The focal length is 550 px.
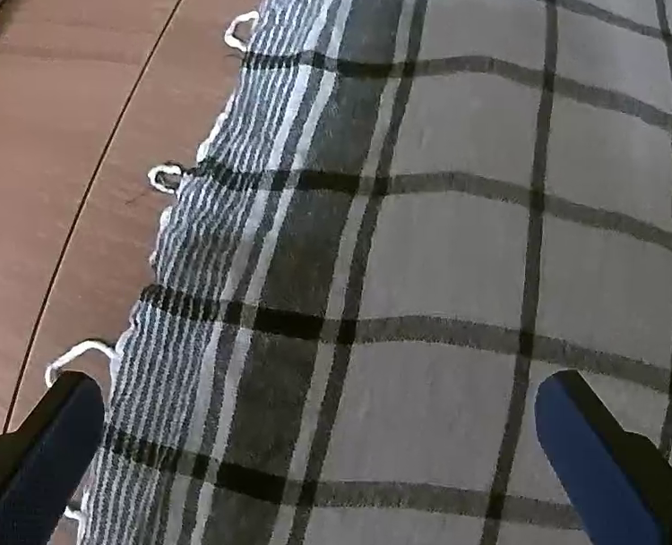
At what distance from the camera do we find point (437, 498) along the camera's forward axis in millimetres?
162

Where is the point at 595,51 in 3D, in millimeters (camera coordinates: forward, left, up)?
(207, -114, 94)

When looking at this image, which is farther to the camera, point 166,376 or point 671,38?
point 671,38

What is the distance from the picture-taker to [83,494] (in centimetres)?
16.9

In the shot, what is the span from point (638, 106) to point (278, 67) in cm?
15.2

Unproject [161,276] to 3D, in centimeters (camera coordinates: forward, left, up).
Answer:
(18.9, 6.2, -0.2)

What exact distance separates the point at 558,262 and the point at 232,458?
128 mm

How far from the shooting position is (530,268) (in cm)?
18.2

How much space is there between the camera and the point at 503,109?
200mm

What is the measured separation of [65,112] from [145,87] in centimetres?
4.0

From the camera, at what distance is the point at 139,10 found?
23.7 cm

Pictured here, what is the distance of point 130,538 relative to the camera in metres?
0.163

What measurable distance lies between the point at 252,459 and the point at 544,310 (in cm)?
10.8

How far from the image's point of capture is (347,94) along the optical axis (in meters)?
0.205

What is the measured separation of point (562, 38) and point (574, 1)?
0.028m

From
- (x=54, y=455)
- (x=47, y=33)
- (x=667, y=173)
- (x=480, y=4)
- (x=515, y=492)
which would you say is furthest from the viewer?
(x=47, y=33)

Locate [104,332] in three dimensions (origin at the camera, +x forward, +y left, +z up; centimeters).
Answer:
(19.0, 8.5, -2.3)

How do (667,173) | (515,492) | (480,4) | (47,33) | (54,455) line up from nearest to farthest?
(54,455) → (515,492) → (667,173) → (480,4) → (47,33)

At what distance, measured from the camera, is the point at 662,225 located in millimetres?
183

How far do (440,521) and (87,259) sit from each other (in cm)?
15.9

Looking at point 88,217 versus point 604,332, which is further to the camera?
point 88,217

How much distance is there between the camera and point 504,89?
0.202 meters

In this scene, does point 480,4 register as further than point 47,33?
No
